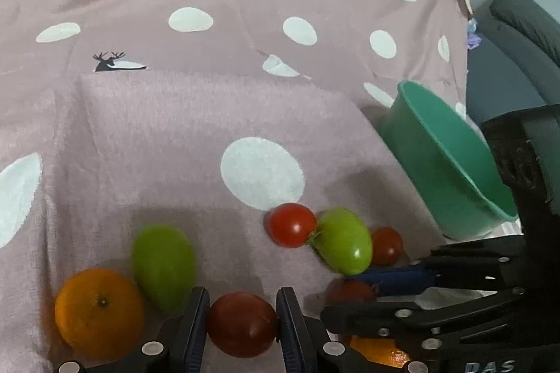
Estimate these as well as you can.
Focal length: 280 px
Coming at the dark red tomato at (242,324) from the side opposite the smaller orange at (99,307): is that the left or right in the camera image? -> Right.
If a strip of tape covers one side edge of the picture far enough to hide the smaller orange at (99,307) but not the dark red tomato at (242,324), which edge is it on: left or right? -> Left.
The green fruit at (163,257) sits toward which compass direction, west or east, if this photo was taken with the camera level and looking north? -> West.
